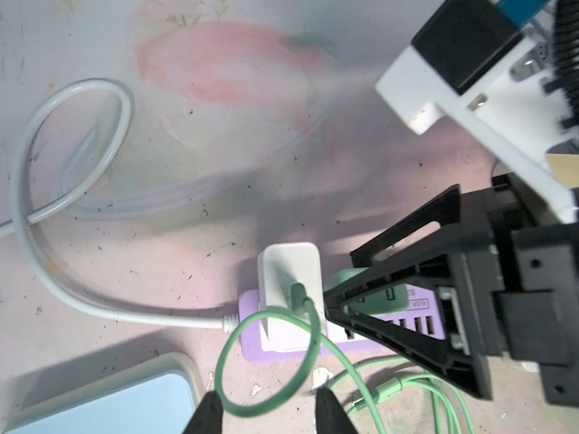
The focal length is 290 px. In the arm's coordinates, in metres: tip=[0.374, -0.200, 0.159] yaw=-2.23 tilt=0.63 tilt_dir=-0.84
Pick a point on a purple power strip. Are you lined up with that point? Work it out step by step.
Purple power strip: at (250, 351)
Going straight down, the gripper lands at: (246, 329)
Error right in the image ≈ 0.002 m
Error up in the image ≈ -0.015 m
Image right, in the arm's axes = (cos(yaw), sin(yaw)) = (cos(-2.23), sin(-2.23)) = (-0.612, -0.790)
Image up, in the arm's axes = (-sin(yaw), cos(yaw)) = (0.790, -0.612)
Move = error right × image right + error up × image up = 0.002 × (-0.612, -0.790) + (-0.015) × (0.790, -0.612) = (-0.013, 0.008) m
New position = tip + move = (0.374, -0.200) + (-0.013, 0.008) = (0.361, -0.192) m
Distance to move = √((-0.013)² + 0.008²) = 0.015 m
Lined up (within 0.02 m)? 0.015 < 0.02, so yes
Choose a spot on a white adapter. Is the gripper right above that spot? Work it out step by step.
White adapter: at (291, 273)
Going straight down, the gripper lands at: (246, 329)
Error right in the image ≈ 0.022 m
Error up in the image ≈ 0.036 m
Image right, in the arm's axes = (cos(yaw), sin(yaw)) = (cos(-2.23), sin(-2.23)) = (-0.612, -0.790)
Image up, in the arm's axes = (-sin(yaw), cos(yaw)) = (0.790, -0.612)
Move = error right × image right + error up × image up = 0.022 × (-0.612, -0.790) + 0.036 × (0.790, -0.612) = (0.015, -0.039) m
New position = tip + move = (0.374, -0.200) + (0.015, -0.039) = (0.389, -0.239) m
Distance to move = √(0.015² + (-0.039)²) = 0.042 m
Lined up (within 0.02 m)? 0.042 ≥ 0.02, so no
